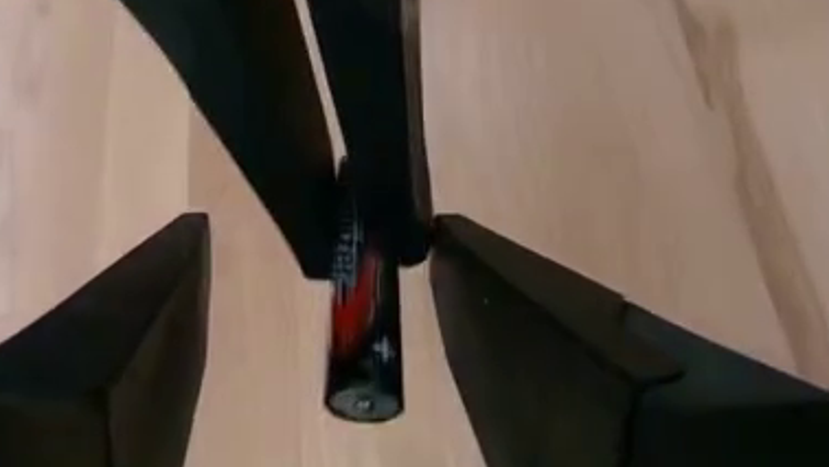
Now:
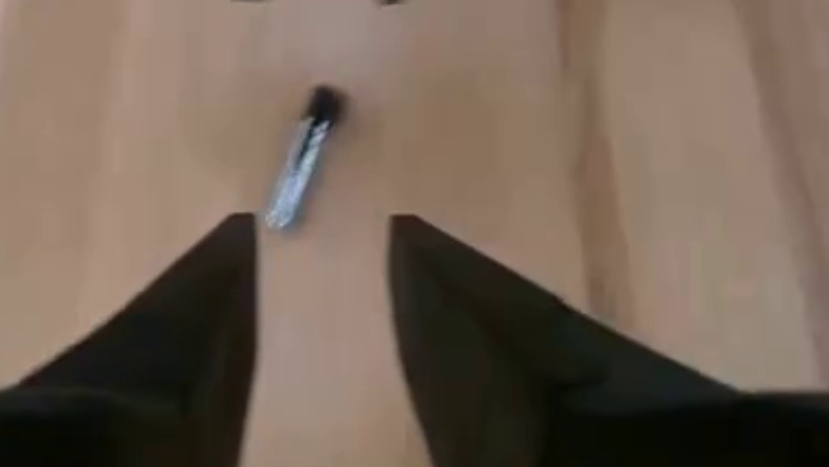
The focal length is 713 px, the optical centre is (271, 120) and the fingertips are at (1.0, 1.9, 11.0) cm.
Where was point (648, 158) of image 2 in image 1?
[808, 164]
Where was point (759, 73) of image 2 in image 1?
out of view
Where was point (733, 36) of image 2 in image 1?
out of view
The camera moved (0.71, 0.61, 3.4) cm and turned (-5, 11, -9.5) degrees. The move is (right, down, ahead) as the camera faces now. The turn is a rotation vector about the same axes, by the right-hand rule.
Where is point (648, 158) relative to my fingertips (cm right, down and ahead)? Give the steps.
Same point in image 1: (808, 164)
Lens distortion: small, but the point shifts too little to triangulate reliably
Estimated depth ≈ 18.9 cm
Right of the camera = (x - centre x) · depth / focal length = (648 - 271) · 18.9 / 713 = 10.0 cm
Down from the camera = (y - centre y) · depth / focal length = (158 - 120) · 18.9 / 713 = 1.0 cm
Offset = (right, down, depth) - fingertips = (10.0, 1.0, 18.9) - (1.0, 1.9, 11.0) = (9.0, -0.9, 7.9) cm
Between the fingers? no
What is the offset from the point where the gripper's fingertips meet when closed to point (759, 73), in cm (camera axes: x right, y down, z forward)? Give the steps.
Same point in image 1: out of view, so can't triangulate
Estimated depth ≈ 19.0 cm
Right of the camera ≈ 13.2 cm
Down from the camera ≈ -1.3 cm
Offset = (right, down, depth) - fingertips = (13.2, -1.3, 19.0) - (1.0, 1.9, 11.0) = (12.2, -3.2, 8.0) cm
Between the fingers? no
